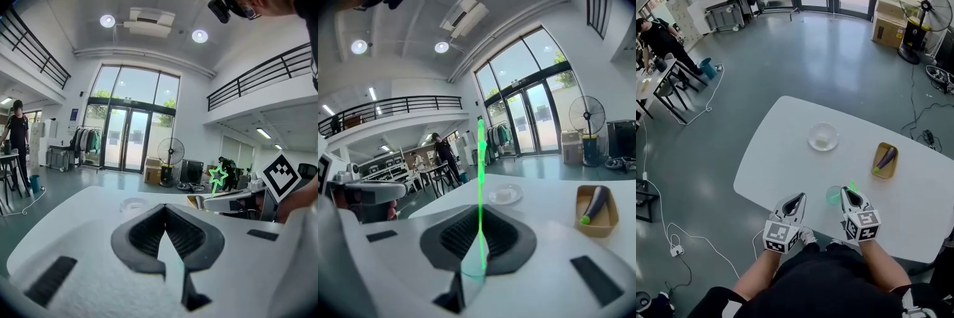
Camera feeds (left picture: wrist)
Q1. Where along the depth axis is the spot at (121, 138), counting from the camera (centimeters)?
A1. about 349.8 cm

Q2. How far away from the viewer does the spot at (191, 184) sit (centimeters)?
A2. about 286.5 cm

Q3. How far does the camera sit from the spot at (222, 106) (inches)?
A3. about 103.4 in

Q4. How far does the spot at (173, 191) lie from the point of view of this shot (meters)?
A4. about 2.601 m

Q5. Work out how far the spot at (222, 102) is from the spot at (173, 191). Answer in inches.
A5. about 147.0 in

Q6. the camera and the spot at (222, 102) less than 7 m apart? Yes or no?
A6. yes

